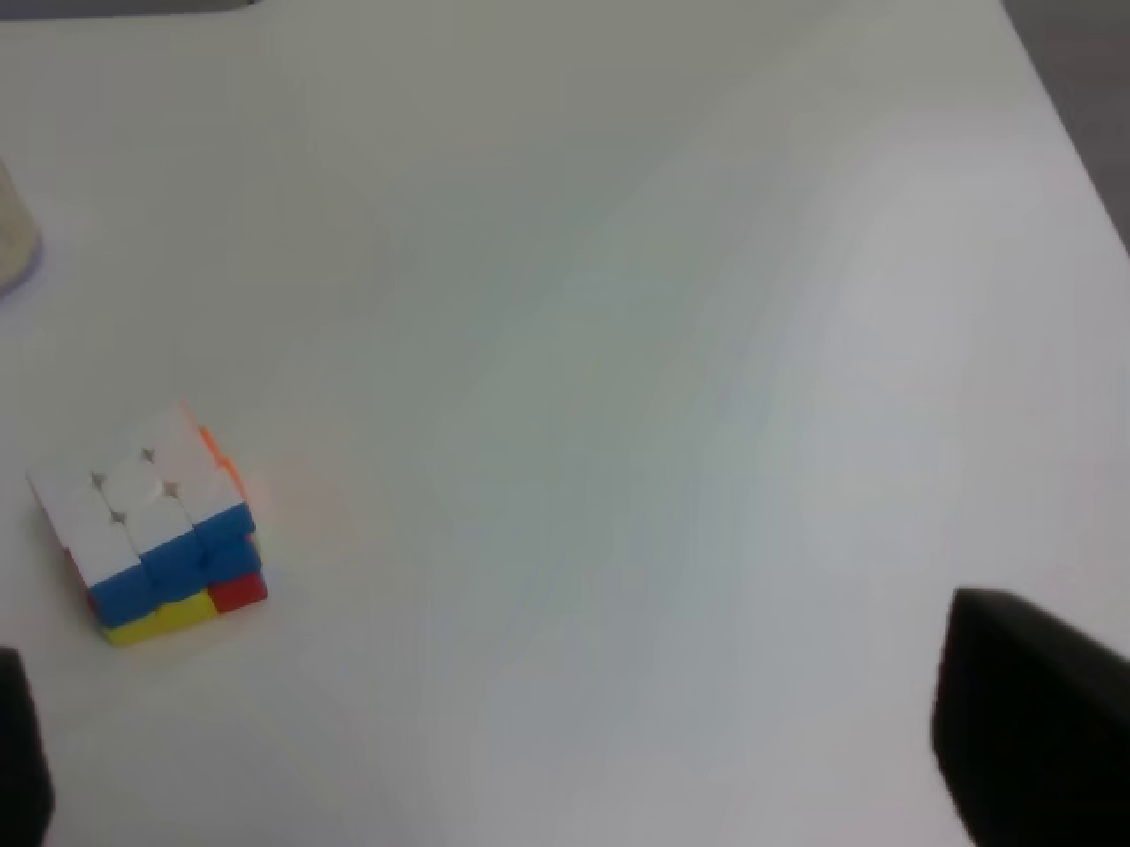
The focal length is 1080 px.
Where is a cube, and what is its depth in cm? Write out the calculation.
Location: (147, 510)
Edge pixels: (116, 437), (195, 622)
Apparent span = √((195 - 116)² + (622 - 437)²) = 201 px
Actual span ≈ 7.6 cm
Distance = focal length · actual span / apparent span = 1080 · 7.6 / 201 = 40.8 cm
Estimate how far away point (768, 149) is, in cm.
59.9
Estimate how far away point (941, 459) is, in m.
0.480
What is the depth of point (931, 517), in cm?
46.2
